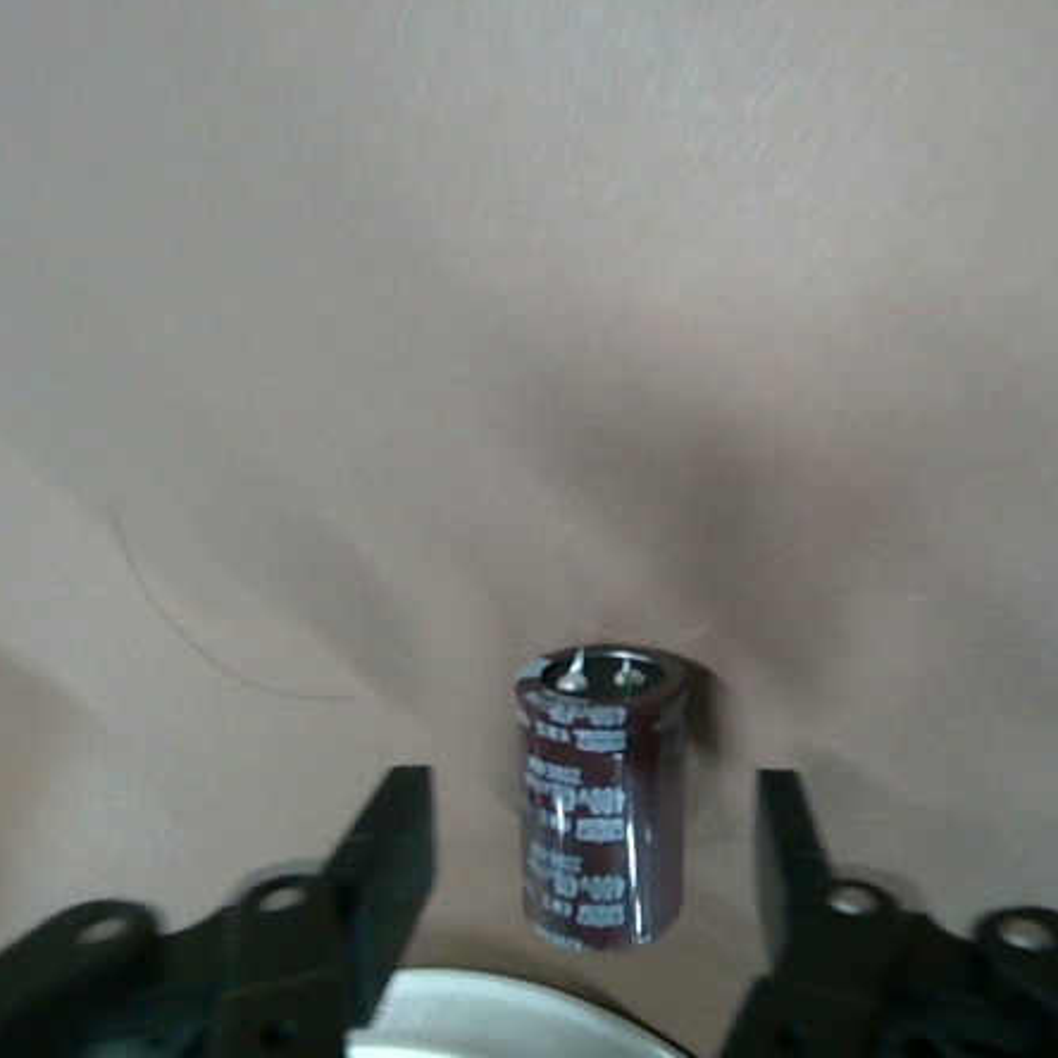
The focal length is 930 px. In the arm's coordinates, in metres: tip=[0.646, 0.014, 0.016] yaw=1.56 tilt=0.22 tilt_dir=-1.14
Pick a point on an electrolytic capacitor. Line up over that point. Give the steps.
Electrolytic capacitor: pixel (599, 799)
Where the gripper would land: (590, 845)
Offset right in the picture ~ 0.004 m
Offset up in the picture ~ 0.014 m
Picture right, in the arm's axes = (cos(yaw), sin(yaw)) = (cos(1.56), sin(1.56)) = (0.011, 1.000)
Picture up, in the arm's axes = (-sin(yaw), cos(yaw)) = (-1.000, 0.011)
Move = offset right * picture right + offset up * picture up = 0.004 * (0.011, 1.000) + 0.014 * (-1.000, 0.011) = (-0.014, 0.004) m
Goal = tip + move = (0.646, 0.014) + (-0.014, 0.004) = (0.632, 0.018) m
Distance to move = sqrt((-0.014)**2 + 0.004**2) = 0.015 m
Lined up before the move (within 0.02 m)? 0.015 < 0.02, so yes
